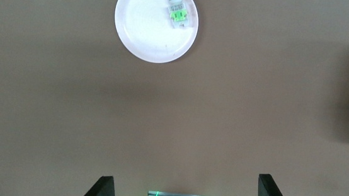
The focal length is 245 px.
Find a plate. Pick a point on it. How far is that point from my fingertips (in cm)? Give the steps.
Where the fingertips would meet: pixel (188, 180), depth ≈ 16.4 cm
Plate: pixel (145, 22), depth ≈ 55.1 cm
Ahead = object depth − fingertip depth = 55.1 − 16.4 = 38.7 cm
Right of the fingertips ≈ -12.2 cm
Down from the fingertips ≈ -21.0 cm
Distance = √(ahead² + right² + down²) = √(38.7² + (-12.2)² + (-21.0)²) = 45.7 cm
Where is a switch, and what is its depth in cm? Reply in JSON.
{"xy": [177, 8], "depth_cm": 51.2}
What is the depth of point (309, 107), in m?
0.604
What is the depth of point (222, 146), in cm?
64.8
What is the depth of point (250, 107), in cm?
60.9
